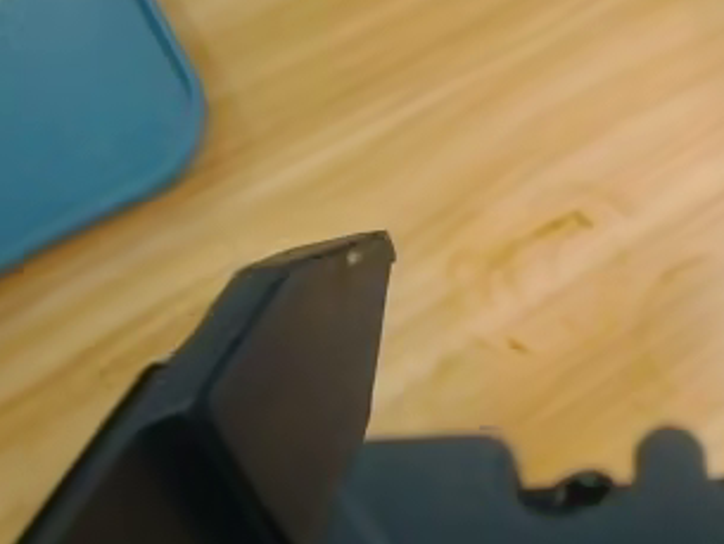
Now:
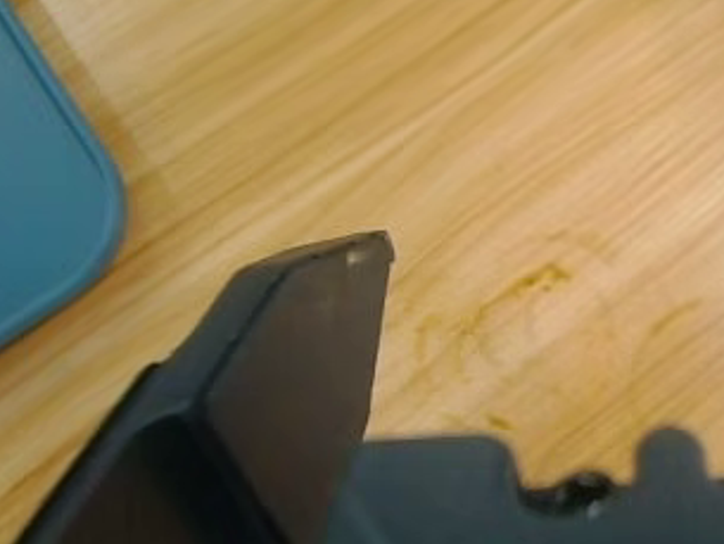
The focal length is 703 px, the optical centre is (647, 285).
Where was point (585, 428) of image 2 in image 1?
[595, 361]
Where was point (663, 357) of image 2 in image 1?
[671, 304]
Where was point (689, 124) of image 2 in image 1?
[711, 102]
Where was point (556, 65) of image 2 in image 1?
[598, 39]
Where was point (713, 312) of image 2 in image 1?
[719, 268]
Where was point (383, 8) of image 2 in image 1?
out of view
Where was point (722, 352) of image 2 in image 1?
out of view
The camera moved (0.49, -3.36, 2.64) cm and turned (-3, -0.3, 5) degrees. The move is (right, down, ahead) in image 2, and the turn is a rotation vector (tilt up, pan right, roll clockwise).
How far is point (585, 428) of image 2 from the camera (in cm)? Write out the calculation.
In image 1: (595, 361)
Lens distortion: small
Corrected for the turn = (595, 361) rotated by (3, 0.3, -5) degrees = (604, 328)
Disparity in y = 328 - 428 = -100 px
Pixels from centre = 328 - 285 = 43 px
Depth = (focal length × move down - pixels from centre × move ahead) / disparity = (703 × (-3.36) - 43 × 2.64) / (-100) = (-2362.08 - 113.52) / (-100) = -2475.6 / (-100) = 24.8 cm
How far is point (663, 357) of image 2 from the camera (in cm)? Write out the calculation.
In image 1: (671, 304)
Lens distortion: small
Corrected for the turn = (671, 304) rotated by (3, 0.3, -5) degrees = (675, 265)
Disparity in y = 265 - 357 = -92 px
Pixels from centre = 265 - 285 = -20 px
Depth = (focal length × move down - pixels from centre × move ahead) / disparity = (703 × (-3.36) - (-20) × 2.64) / (-92) = (-2362.08 - (-52.8)) / (-92) = -2309.28 / (-92) = 25.1 cm
